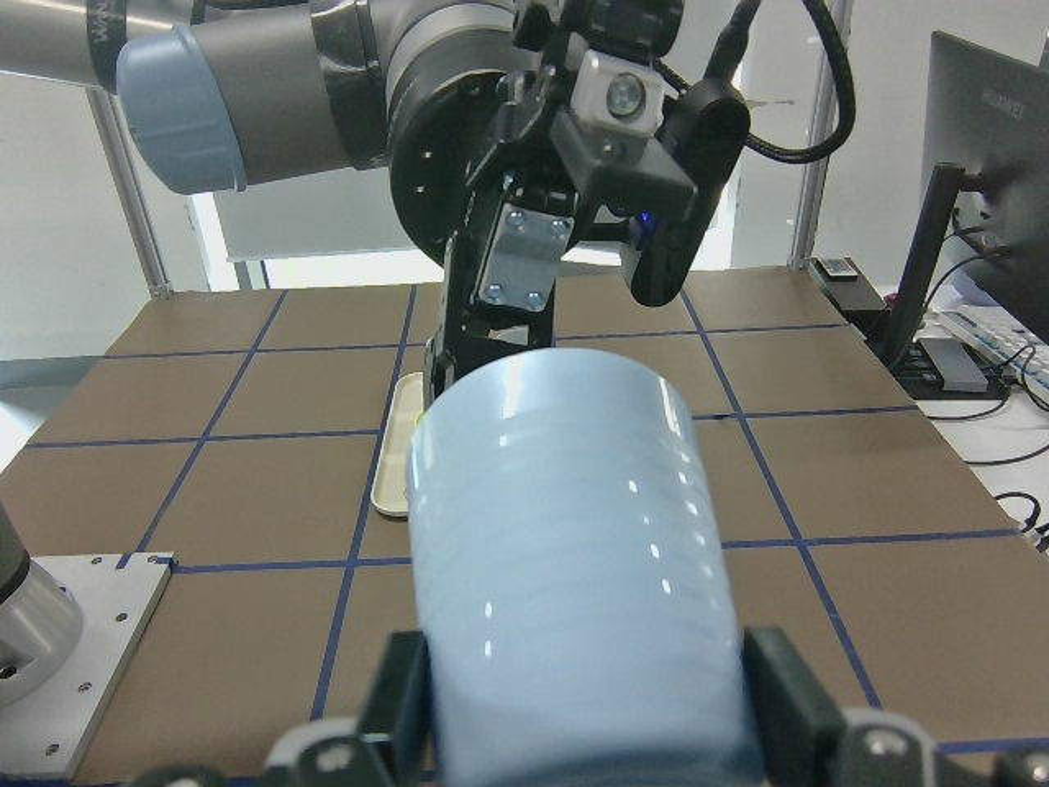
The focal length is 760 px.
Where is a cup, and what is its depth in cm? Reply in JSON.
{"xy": [566, 559], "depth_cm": 13.3}
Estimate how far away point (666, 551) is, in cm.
13.8
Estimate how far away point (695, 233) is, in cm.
30.2
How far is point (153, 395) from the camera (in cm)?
111.5
